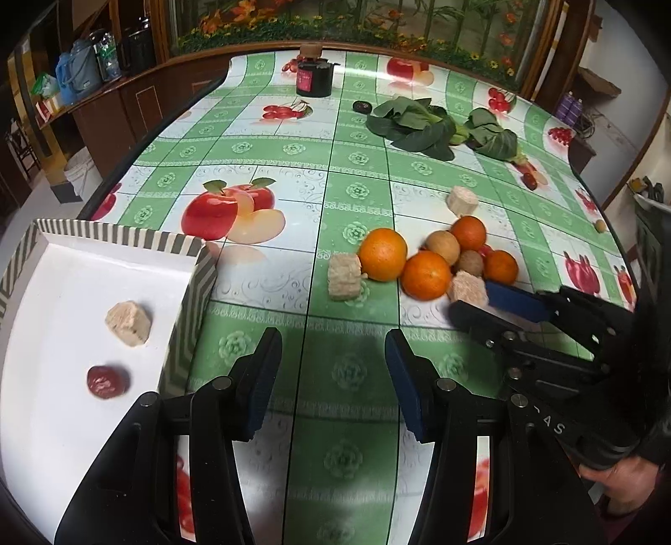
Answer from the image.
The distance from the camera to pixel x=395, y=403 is 5.2 in.
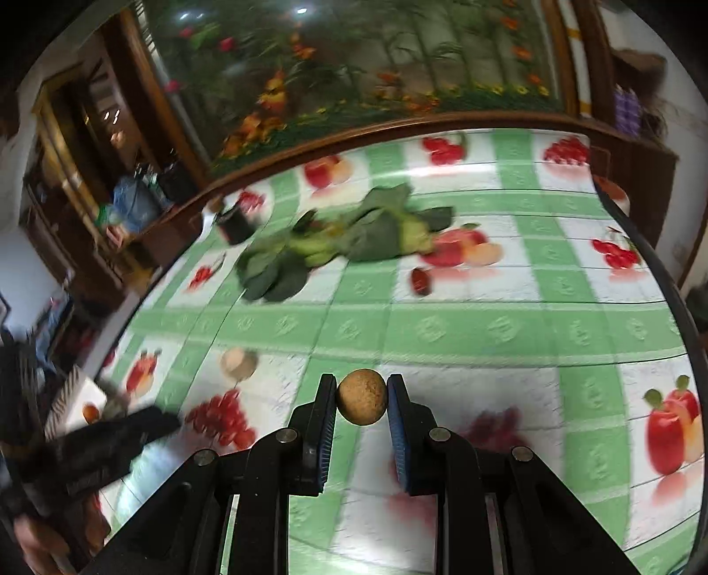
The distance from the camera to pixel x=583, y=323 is 6.5 in.
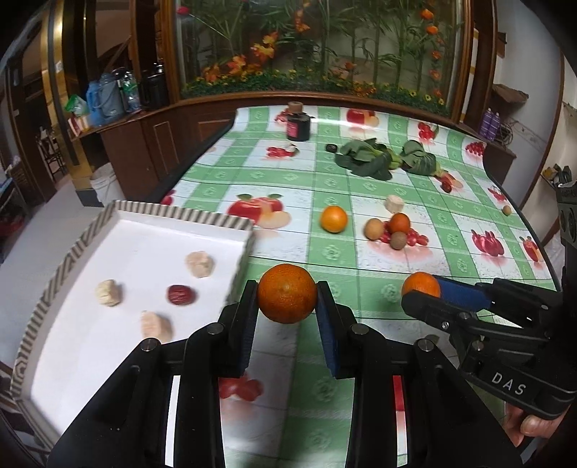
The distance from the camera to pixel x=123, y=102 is 39.2 in.
